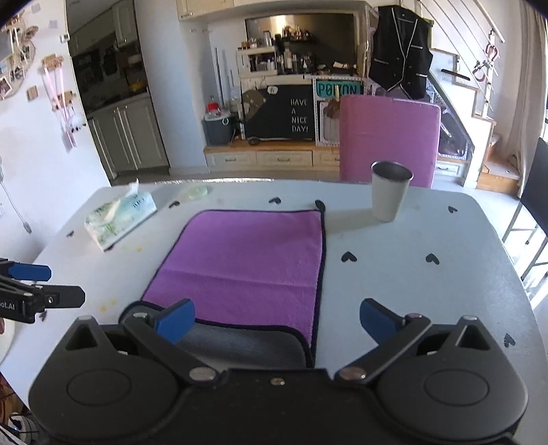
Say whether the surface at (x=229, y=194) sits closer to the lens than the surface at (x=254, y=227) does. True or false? false
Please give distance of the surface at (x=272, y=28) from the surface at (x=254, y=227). approx. 218.6 centimetres
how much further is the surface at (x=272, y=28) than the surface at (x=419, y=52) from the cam approx. 47.5 centimetres
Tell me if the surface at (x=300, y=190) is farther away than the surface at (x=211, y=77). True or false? false
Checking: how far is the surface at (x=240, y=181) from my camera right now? approx. 65.3 centimetres
